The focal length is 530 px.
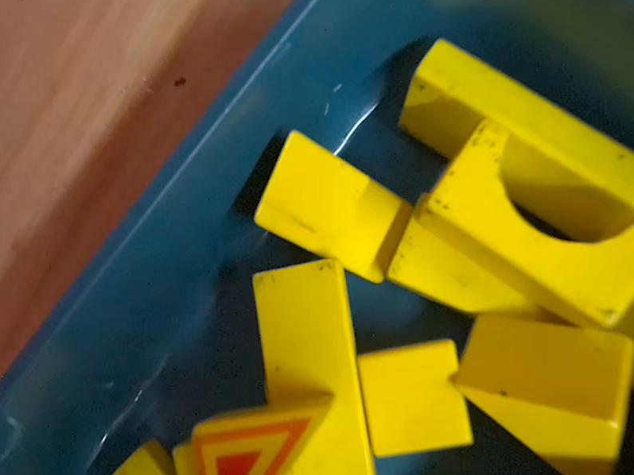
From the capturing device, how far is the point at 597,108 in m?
0.18

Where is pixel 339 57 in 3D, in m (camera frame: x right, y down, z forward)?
(0.006, -0.052, 0.179)

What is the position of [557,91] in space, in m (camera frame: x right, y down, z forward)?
(0.073, -0.041, 0.182)

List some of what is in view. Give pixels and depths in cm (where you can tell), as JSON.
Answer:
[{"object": "blue bin", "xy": [153, 191], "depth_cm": 14.7}, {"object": "arch", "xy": [559, 239]}]

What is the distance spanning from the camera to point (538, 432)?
0.15m

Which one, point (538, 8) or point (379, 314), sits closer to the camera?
point (538, 8)

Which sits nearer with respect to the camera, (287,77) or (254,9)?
(287,77)

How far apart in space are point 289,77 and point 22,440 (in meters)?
0.14

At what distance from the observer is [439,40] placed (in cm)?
18.2

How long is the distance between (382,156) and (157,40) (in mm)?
105

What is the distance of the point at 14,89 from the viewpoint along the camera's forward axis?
233mm

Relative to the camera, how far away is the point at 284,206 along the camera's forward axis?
17.0 centimetres

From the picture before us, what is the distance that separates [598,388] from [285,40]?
12.2 cm

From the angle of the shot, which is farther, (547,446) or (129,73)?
(129,73)

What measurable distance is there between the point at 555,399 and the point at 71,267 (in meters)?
0.18

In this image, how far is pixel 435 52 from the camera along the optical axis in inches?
7.09

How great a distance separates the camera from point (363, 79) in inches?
7.84

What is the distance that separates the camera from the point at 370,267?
0.19 m
